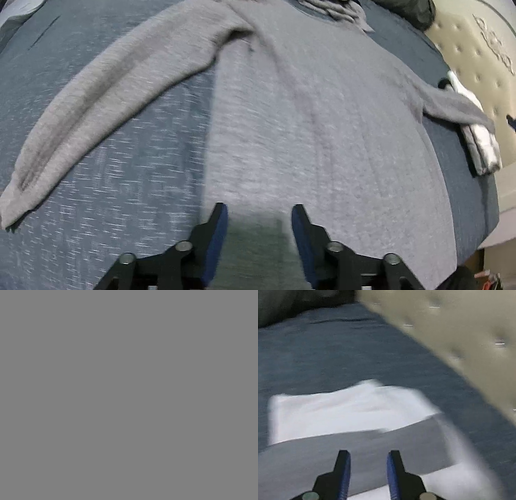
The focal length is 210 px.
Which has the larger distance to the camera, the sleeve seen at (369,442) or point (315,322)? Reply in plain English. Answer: The more distant is point (315,322).
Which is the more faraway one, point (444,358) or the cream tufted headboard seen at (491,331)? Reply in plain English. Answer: That's point (444,358).
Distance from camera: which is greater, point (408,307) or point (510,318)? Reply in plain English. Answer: The more distant is point (408,307).
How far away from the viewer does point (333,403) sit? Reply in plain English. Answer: The camera is 12.6 inches from point (333,403).
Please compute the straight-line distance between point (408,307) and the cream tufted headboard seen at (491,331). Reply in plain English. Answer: Looks like 10.6 inches.
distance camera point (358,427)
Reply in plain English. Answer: Close to 10.8 inches.
